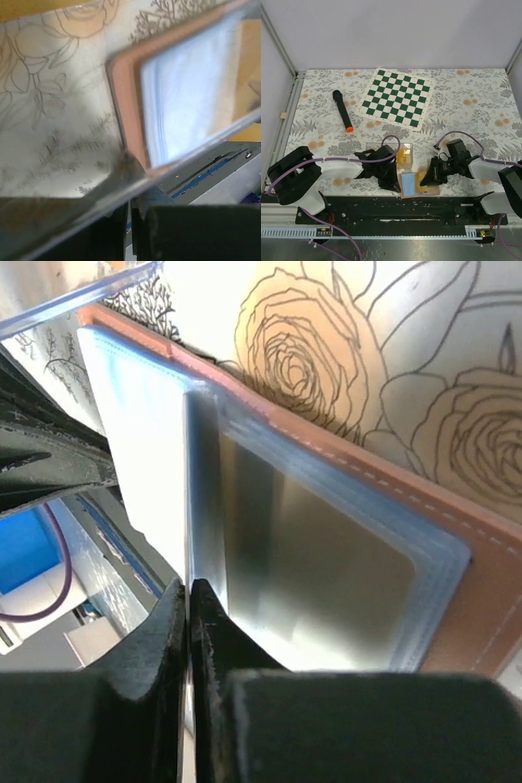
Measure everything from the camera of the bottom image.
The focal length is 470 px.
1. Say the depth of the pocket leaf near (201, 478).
14.0 centimetres
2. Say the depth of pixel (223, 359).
11.4 centimetres
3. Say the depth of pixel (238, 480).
12.7 centimetres
